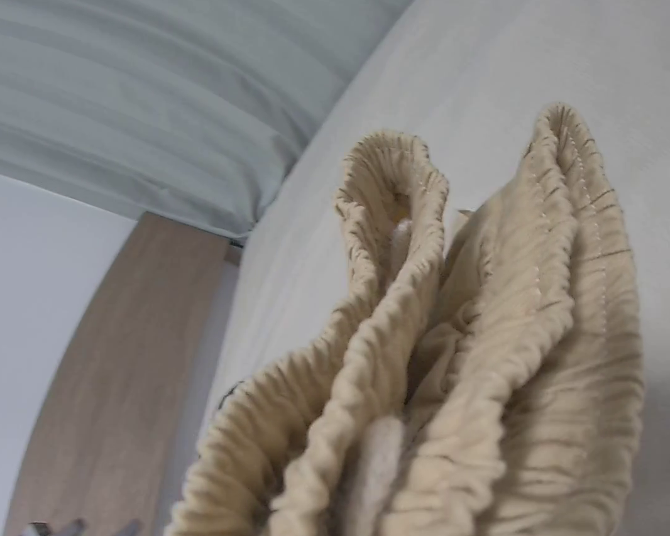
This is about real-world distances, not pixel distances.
The distance from the spot at pixel (290, 107) to the spot at pixel (261, 158) is 211 millimetres.
The distance from the spot at pixel (141, 398) to the spot at pixel (312, 92) is 1089 millimetres.
The distance from the spot at pixel (401, 52) to the spot at pixel (143, 105) is 889 millimetres.
From the viewpoint of this photo, the spot at pixel (222, 276) is 1290 millimetres away.
